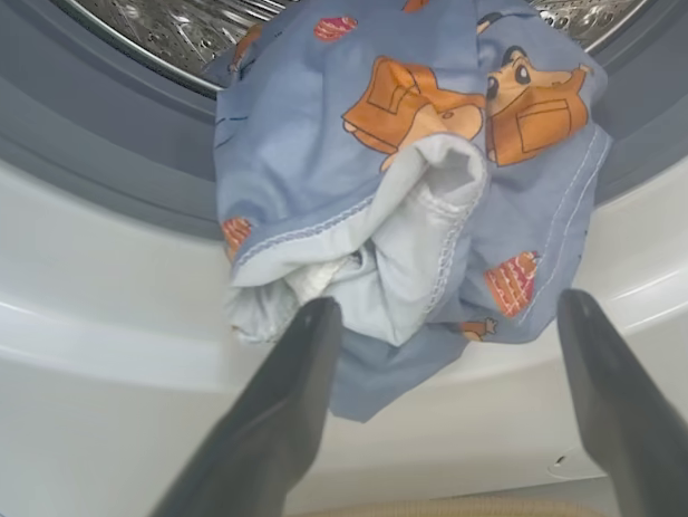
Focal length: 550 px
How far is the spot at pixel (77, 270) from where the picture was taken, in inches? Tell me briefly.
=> From where the picture was taken, the spot at pixel (77, 270) is about 9.3 in away.
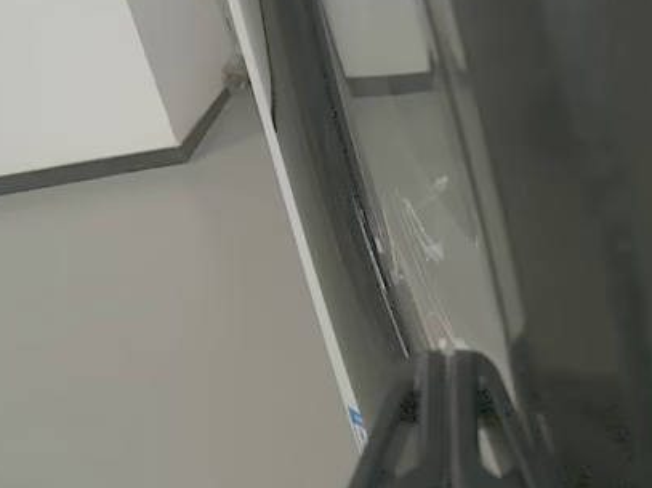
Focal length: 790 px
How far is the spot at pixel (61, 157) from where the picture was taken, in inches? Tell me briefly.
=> From where the picture was taken, the spot at pixel (61, 157) is about 70.4 in away.
